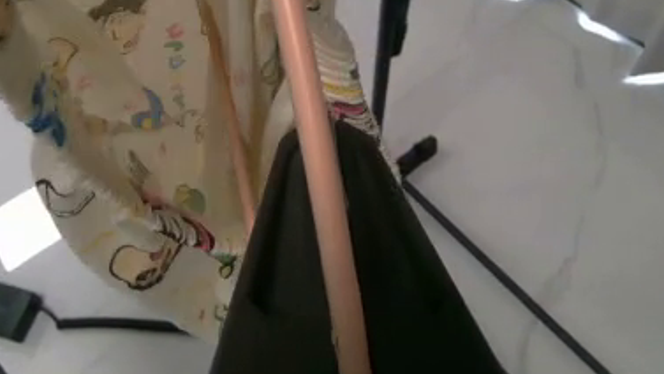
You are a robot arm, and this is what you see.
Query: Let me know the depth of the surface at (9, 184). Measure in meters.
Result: 1.26
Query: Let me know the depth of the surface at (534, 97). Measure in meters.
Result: 1.39
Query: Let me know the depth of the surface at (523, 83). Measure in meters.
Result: 1.41
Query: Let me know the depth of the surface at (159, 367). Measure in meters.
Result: 1.09
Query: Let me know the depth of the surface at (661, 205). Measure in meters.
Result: 1.27
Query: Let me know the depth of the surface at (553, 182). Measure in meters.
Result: 1.30
